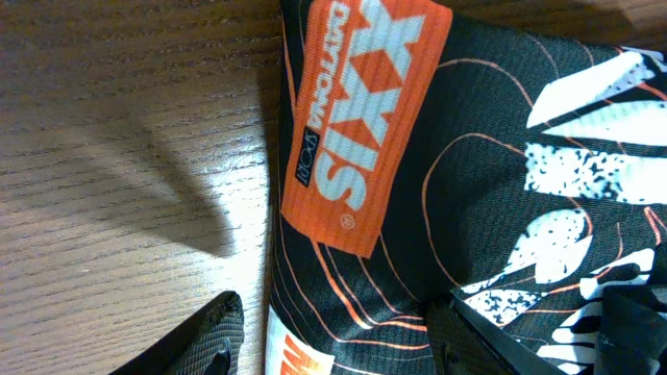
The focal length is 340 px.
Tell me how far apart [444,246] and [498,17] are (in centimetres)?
6.1

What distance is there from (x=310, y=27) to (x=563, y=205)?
0.072m

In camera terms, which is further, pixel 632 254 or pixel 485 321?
pixel 632 254

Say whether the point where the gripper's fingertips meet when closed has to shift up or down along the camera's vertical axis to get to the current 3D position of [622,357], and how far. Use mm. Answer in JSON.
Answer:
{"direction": "down", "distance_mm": 26}

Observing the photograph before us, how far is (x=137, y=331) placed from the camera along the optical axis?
11.3 centimetres

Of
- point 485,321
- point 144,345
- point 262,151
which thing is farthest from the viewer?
point 144,345

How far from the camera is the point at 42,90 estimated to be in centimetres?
7.2

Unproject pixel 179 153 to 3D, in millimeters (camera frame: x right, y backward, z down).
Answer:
(-40, -86, -9)

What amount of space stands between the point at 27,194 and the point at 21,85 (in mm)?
28

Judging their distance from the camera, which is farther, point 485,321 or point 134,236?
point 134,236

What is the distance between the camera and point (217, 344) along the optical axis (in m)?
0.077

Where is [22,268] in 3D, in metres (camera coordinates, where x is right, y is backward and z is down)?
(-0.086, -0.092, 0.022)

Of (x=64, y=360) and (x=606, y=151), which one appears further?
(x=64, y=360)

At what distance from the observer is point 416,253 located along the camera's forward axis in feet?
0.266

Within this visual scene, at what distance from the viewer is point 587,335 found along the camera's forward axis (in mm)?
125

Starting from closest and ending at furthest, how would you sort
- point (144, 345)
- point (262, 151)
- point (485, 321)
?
point (485, 321), point (262, 151), point (144, 345)

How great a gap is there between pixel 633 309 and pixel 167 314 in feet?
0.517

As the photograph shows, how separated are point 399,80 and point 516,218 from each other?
0.045m

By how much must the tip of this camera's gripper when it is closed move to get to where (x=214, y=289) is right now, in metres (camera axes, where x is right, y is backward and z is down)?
(-0.039, -0.016, 0.000)

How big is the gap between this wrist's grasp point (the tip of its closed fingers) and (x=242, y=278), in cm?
3.5

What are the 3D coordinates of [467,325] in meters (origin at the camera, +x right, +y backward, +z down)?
(0.027, -0.069, 0.028)

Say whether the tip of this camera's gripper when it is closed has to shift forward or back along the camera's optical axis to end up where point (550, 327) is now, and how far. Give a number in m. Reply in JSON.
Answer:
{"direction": "forward", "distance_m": 0.024}

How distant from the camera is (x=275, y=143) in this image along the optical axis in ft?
0.299

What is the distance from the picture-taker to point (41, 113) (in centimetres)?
7.5

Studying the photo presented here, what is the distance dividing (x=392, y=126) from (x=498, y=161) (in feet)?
0.094

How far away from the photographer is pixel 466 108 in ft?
0.232

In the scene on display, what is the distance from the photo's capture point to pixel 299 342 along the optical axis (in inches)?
3.67
